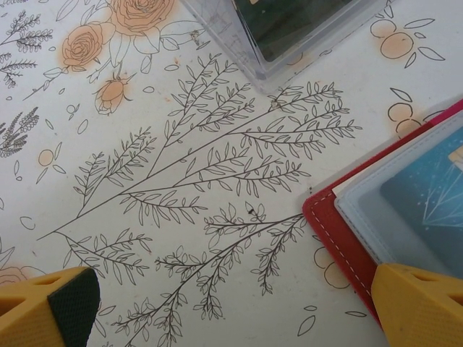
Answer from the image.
Q: From the tips of the fingers, how far forward along the approach axis is the holder @ (335,234)?
A: 0.018 metres.
Q: Right or left: which way to slide the gripper toward the holder @ (335,234)?
A: Right.
